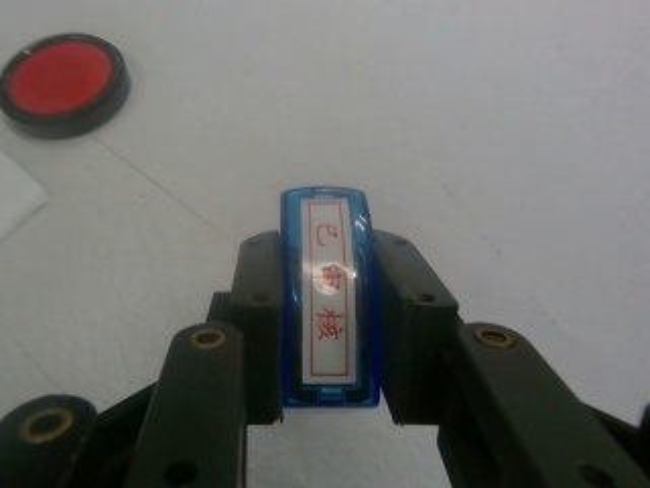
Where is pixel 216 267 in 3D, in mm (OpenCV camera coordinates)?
(-48, 10, 192)

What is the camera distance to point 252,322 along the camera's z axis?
7.6 cm

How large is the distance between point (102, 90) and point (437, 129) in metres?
0.176

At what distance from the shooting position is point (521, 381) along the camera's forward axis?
64 millimetres

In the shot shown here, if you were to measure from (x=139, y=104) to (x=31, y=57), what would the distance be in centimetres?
6.8

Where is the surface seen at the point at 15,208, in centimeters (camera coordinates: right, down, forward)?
(-15.1, -1.7, 20.0)

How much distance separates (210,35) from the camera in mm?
261

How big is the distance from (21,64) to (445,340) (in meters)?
0.268

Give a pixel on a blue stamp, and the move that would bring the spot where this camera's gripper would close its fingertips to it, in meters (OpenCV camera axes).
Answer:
(326, 295), offset (0.002, 0.004, -0.022)

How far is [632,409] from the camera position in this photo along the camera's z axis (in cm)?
17.4

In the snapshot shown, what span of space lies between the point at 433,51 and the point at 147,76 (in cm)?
16.5

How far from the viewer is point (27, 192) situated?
205mm

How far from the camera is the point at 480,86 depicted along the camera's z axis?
248mm

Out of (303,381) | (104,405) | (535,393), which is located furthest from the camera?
(104,405)

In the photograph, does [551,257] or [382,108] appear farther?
[382,108]

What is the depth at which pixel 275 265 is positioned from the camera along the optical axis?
9.0 centimetres

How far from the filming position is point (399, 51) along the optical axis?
10.20 inches
